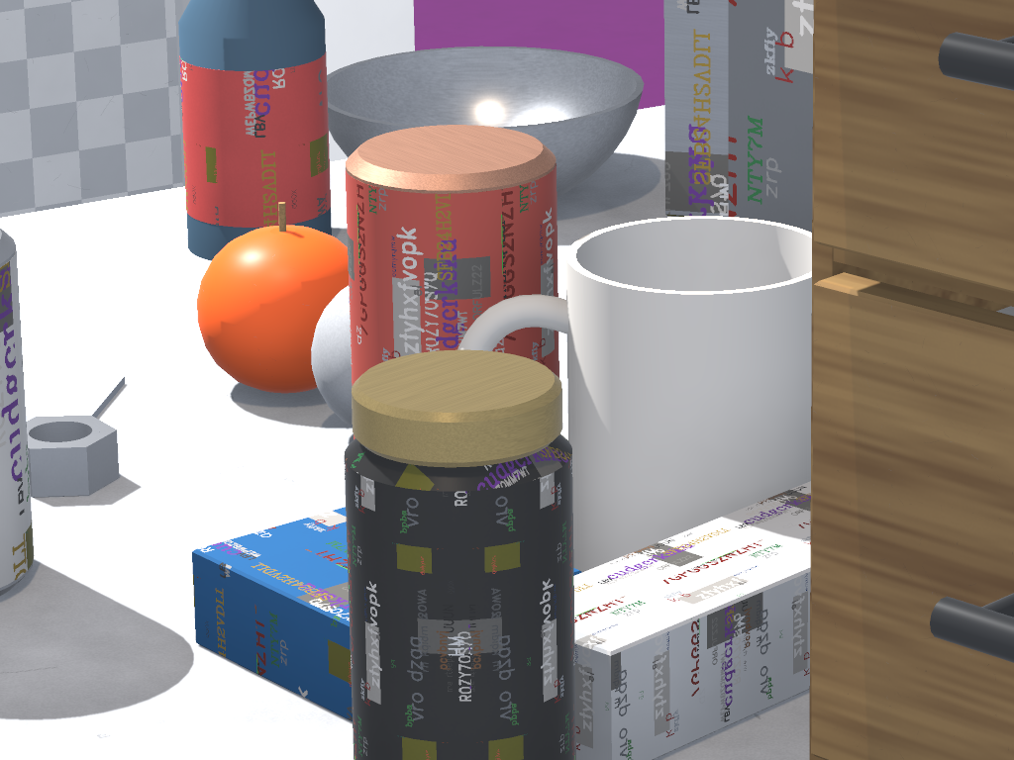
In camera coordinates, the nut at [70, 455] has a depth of 4.6 feet.
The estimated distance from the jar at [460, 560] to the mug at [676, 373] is 0.6 feet.
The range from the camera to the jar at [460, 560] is 3.6 feet.
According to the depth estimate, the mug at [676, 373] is 4.1 feet from the camera.
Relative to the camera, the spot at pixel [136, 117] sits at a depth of 10.1 feet.
